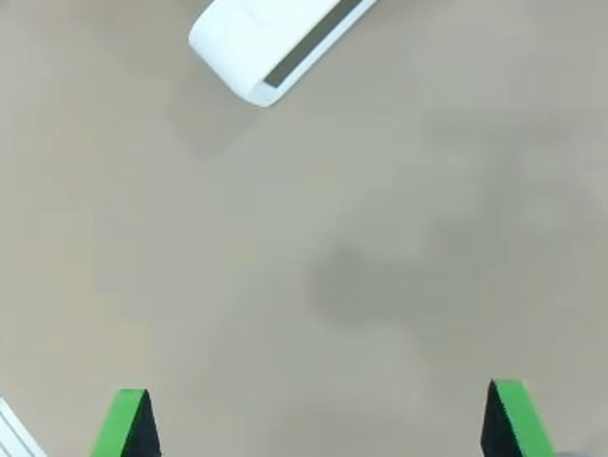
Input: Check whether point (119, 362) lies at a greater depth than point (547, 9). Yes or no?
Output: Yes.
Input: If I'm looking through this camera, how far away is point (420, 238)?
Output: Around 37.7 cm.
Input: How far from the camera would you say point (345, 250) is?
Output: Point (345, 250) sits about 38.4 cm away.
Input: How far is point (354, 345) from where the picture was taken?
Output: Roughly 39.1 cm from the viewpoint.
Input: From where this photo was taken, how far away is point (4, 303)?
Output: The camera is 42.6 cm from point (4, 303).
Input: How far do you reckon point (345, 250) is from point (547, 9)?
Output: That's roughly 19.8 cm.
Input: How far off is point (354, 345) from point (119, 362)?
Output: Estimated: 16.5 cm.
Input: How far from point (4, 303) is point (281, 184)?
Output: I get 23.0 cm.
